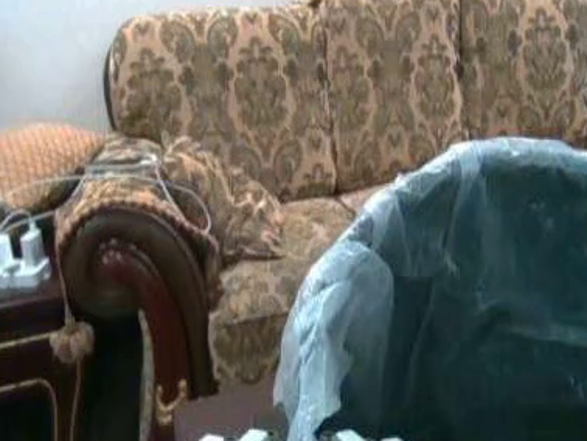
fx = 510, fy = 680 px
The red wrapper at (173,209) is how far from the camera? I'd need a view that shows the red wrapper, and this one doesn't.
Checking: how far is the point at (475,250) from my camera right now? 0.25 metres
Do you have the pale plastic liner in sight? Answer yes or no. yes
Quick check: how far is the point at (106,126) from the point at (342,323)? 1.87 metres
